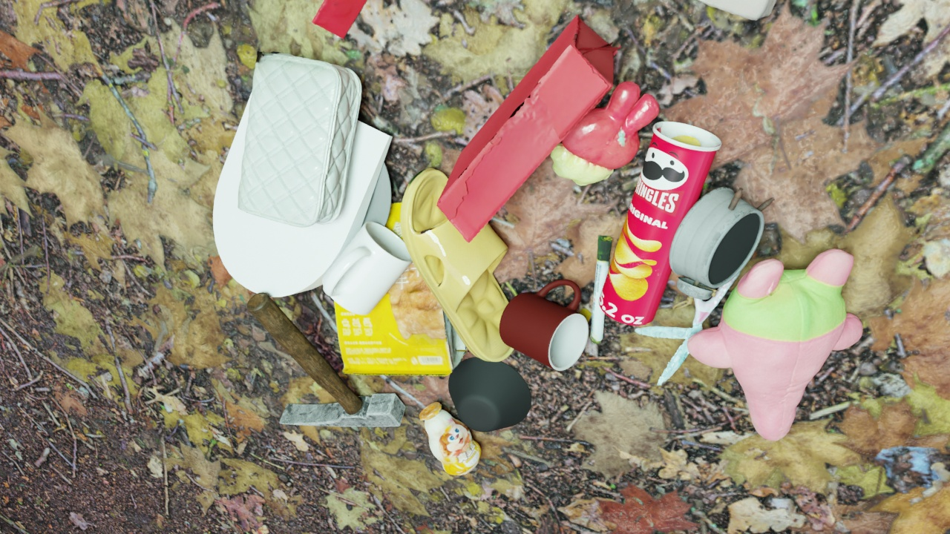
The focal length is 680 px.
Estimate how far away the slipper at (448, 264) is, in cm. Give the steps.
Edges: (406, 188), (510, 354)
Actual size parallel to the image plane ≈ 23.9 cm
Apparent size = √((510 - 406)² + (354 - 188)²) = 196 px
Depth = focal length · actual size / apparent size = 680 · 23.9 / 196 = 82.9 cm
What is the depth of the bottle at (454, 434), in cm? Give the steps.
Edges: (426, 406), (472, 470)
Actual size parallel to the image plane ≈ 11.5 cm
Apparent size = √((472 - 426)² + (470 - 406)²) = 79 px
Depth = focal length · actual size / apparent size = 680 · 11.5 / 79 = 99.0 cm
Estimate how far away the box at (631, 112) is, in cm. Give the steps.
Edges: (438, 206), (798, 21)
Actual size parallel to the image plane ≈ 39.4 cm
Apparent size = √((798 - 438)² + (206 - 21)²) = 405 px
Depth = focal length · actual size / apparent size = 680 · 39.4 / 405 = 66.2 cm
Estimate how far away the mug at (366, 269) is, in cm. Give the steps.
Edges: (396, 234), (337, 304)
Actual size parallel to the image plane ≈ 11.0 cm
Apparent size = √((396 - 337)² + (304 - 234)²) = 92 px
Depth = focal length · actual size / apparent size = 680 · 11.0 / 92 = 81.3 cm
